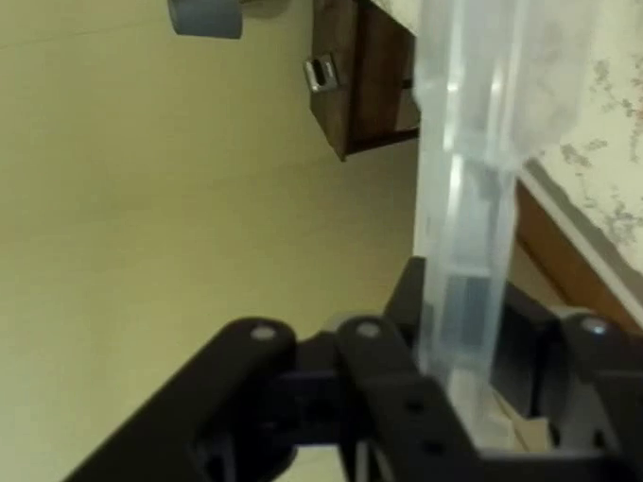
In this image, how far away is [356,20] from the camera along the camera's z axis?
2.12 meters

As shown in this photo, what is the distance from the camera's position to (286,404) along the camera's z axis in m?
0.12

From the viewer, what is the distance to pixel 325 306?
2564 millimetres

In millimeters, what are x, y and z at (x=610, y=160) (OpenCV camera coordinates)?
(364, -103, 870)

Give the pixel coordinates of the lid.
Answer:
(488, 97)

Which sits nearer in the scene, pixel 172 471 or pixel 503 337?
pixel 172 471

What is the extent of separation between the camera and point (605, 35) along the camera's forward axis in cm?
83.1

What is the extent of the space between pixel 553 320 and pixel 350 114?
233.3 cm

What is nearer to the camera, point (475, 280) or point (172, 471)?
point (172, 471)

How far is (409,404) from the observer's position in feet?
0.32

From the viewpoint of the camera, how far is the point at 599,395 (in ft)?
0.34

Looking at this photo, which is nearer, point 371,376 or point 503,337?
point 371,376

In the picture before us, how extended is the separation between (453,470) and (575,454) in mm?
24

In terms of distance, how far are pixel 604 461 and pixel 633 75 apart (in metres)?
0.81

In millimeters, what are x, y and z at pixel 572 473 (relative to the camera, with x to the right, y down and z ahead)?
(34, 31, 94)

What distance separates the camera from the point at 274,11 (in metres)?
2.38

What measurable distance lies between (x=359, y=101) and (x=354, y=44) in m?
0.25

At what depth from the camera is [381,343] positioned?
122 millimetres
